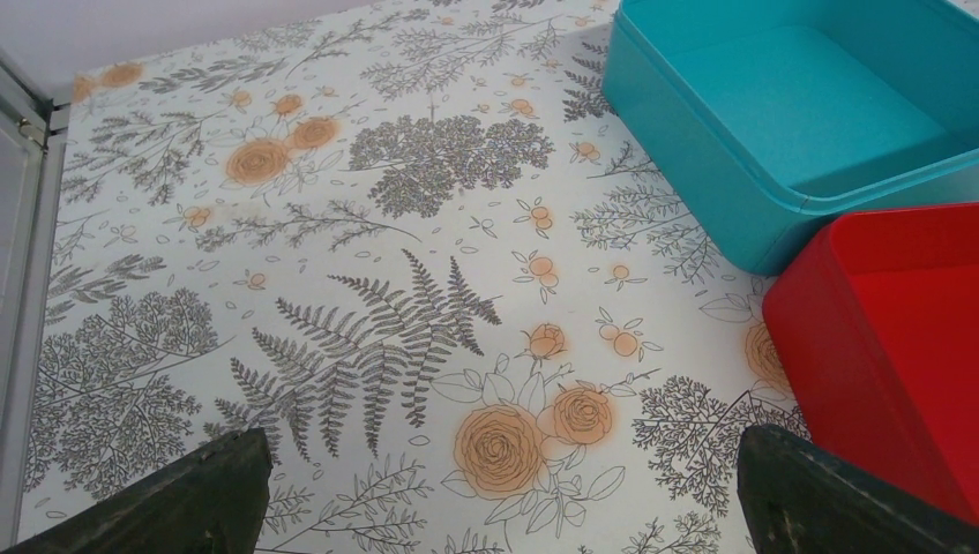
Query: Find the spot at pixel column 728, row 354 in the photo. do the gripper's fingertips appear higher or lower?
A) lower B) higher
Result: A
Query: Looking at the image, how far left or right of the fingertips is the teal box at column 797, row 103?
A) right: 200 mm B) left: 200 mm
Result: A
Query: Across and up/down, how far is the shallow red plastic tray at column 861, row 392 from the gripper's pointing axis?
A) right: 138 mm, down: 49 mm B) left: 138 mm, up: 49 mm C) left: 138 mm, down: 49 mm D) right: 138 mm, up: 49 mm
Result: A
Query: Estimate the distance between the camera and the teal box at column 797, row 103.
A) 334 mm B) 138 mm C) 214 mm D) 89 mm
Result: A
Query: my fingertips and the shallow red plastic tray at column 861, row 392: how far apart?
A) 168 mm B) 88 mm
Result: A
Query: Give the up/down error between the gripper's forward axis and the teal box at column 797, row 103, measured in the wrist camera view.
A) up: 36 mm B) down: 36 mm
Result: A
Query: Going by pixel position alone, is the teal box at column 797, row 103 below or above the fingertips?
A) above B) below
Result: A
